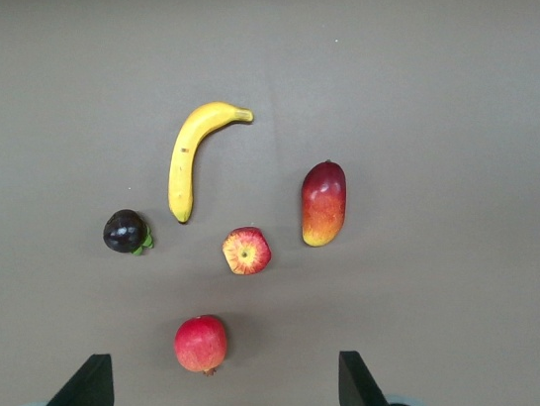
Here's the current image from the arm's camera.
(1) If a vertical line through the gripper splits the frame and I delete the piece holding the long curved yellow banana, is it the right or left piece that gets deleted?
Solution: Left
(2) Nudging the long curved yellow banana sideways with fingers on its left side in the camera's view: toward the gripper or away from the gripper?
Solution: Toward the gripper
